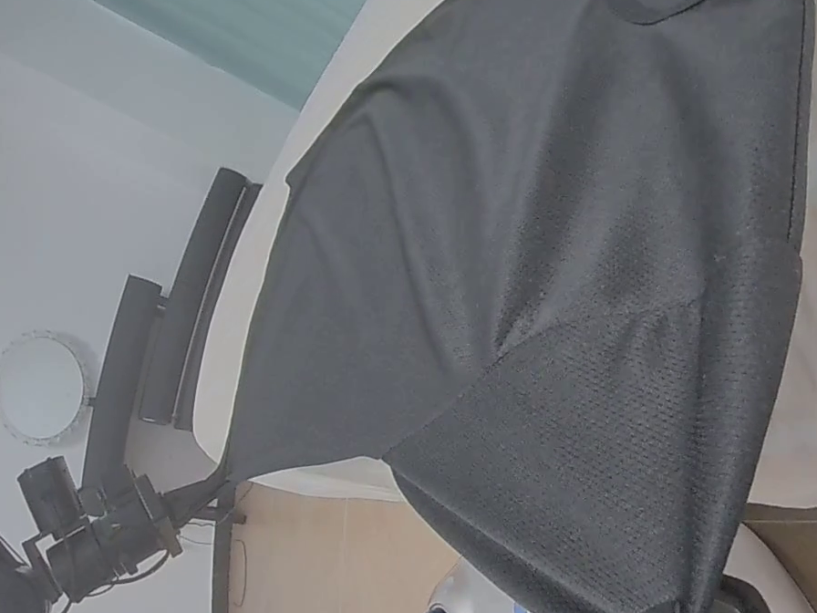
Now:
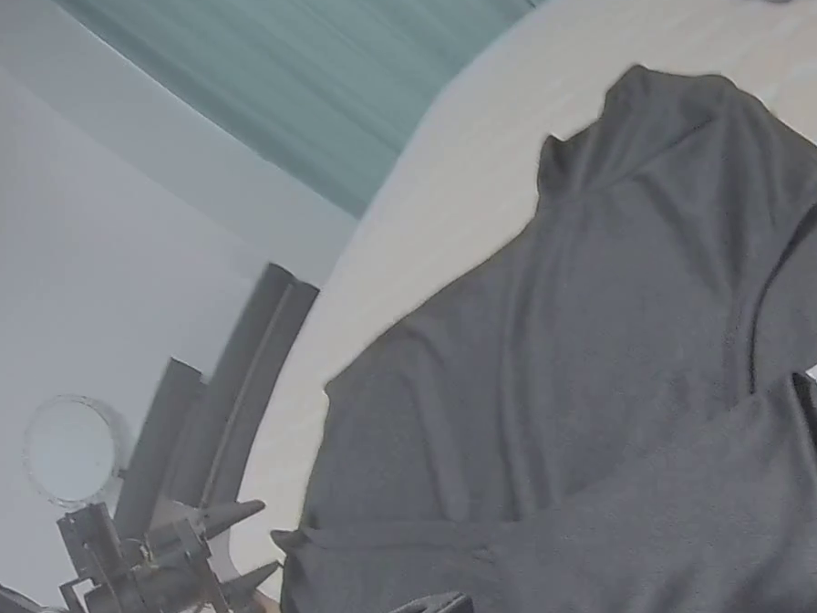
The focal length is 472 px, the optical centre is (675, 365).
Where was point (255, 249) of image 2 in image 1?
[208, 157]
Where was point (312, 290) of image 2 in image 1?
[259, 187]
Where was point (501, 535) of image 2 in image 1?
[409, 247]
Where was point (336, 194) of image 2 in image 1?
[286, 93]
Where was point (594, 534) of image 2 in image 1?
[486, 200]
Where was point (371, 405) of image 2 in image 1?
[311, 219]
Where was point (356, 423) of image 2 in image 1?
[297, 242]
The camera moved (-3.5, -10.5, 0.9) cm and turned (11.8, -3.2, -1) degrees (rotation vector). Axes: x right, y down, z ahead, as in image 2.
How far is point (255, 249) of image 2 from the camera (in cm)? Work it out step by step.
Same point in image 1: (208, 157)
Lens distortion: too large to triangulate
Depth by eye ≈ 181.7 cm
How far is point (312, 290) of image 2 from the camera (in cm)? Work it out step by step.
Same point in image 1: (259, 187)
Lens distortion: too large to triangulate
Depth by eye ≈ 203.8 cm
